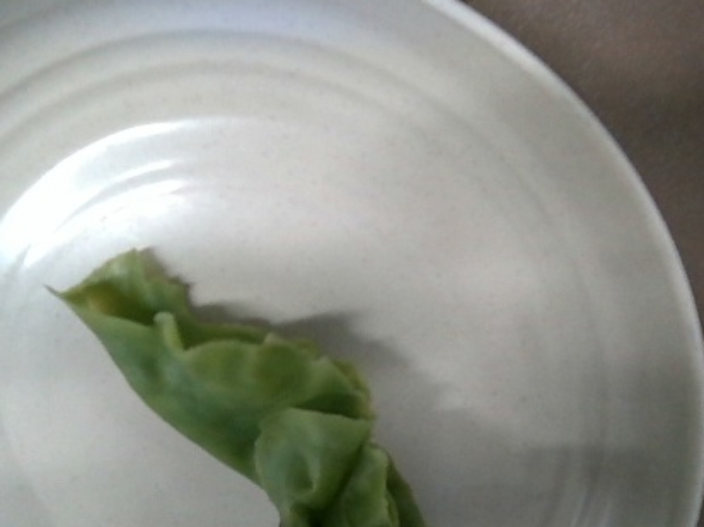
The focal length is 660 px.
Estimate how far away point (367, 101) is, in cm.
13.0
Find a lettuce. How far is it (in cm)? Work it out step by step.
Position in the image: (276, 410)
Edges: (230, 466), (339, 361)
Size in pixels = sqrt((339 - 230)**2 + (466 - 361)**2) = 151 px
Real size ~ 3.4 cm
Depth = focal length * real size / size in pixels = 660 * 3.4 / 151 = 14.9 cm
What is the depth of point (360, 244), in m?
0.138
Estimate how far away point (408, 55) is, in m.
0.121
